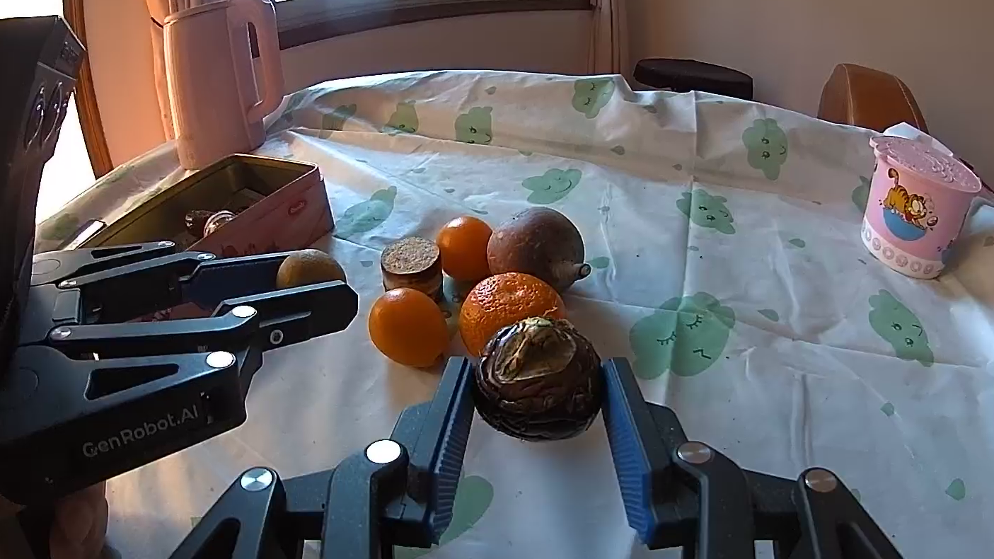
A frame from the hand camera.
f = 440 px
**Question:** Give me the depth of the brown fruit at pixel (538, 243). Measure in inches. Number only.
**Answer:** 8.2

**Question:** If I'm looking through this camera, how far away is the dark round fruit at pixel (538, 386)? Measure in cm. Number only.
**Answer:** 10.7

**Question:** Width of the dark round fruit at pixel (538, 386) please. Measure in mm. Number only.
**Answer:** 34

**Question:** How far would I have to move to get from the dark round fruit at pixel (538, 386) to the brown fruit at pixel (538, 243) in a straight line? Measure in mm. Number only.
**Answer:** 108

